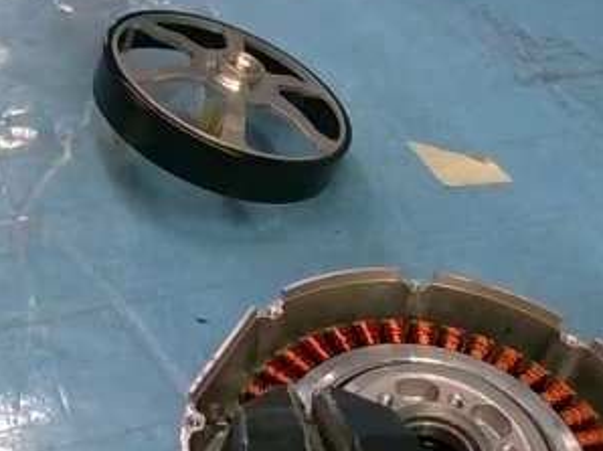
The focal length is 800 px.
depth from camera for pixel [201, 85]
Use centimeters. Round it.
26 centimetres
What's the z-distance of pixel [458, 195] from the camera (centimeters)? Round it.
27 centimetres
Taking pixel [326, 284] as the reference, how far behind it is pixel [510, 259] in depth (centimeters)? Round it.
7 centimetres
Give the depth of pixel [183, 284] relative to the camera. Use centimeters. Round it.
22 centimetres
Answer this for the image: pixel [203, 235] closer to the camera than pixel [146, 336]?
No
